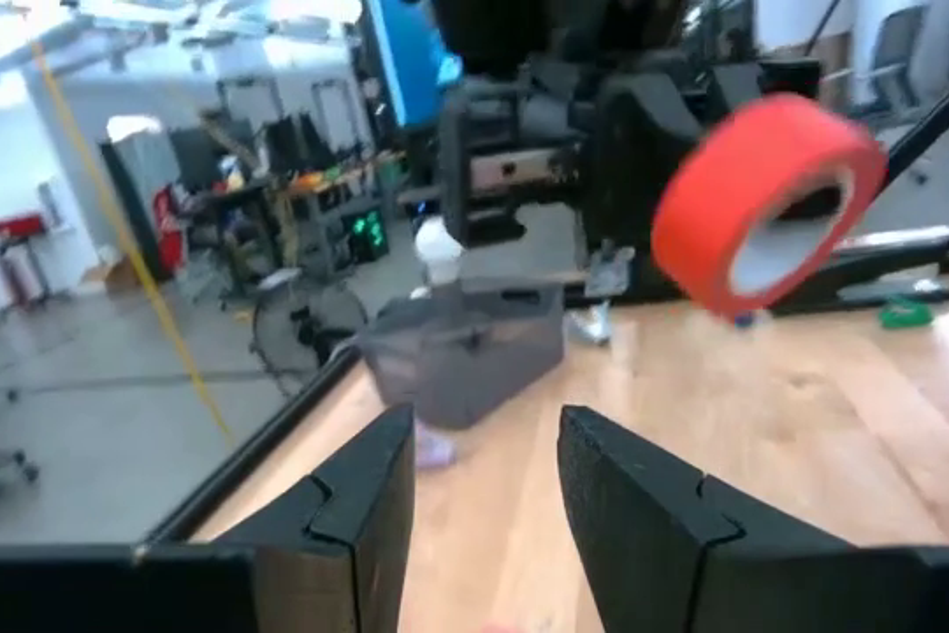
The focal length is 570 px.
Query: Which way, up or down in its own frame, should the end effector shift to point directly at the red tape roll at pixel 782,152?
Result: up
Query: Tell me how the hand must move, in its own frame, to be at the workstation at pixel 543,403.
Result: 0.093 m right, then 0.193 m down, then 0.371 m forward
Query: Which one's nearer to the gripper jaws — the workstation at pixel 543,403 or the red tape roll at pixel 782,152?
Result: the red tape roll
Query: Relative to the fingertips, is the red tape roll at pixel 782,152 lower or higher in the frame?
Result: higher
